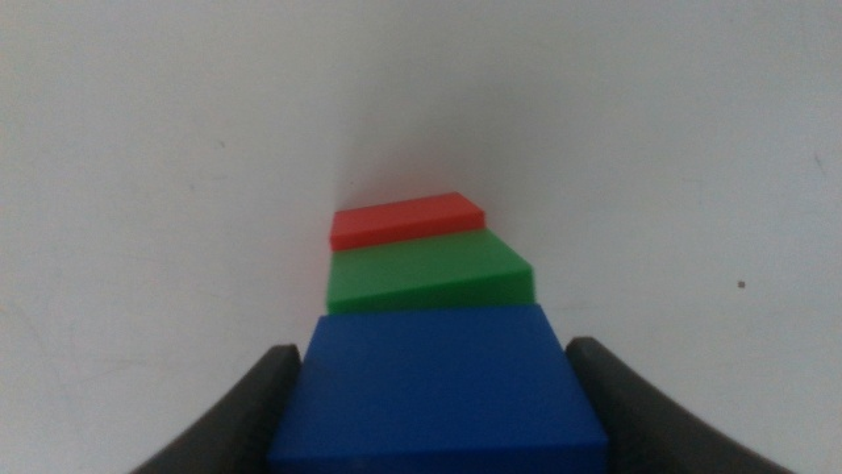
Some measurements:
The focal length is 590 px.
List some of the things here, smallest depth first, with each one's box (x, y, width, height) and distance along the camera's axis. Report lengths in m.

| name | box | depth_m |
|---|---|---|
| green block | [328, 229, 206, 86] | 0.191 |
| red block | [330, 192, 155, 59] | 0.215 |

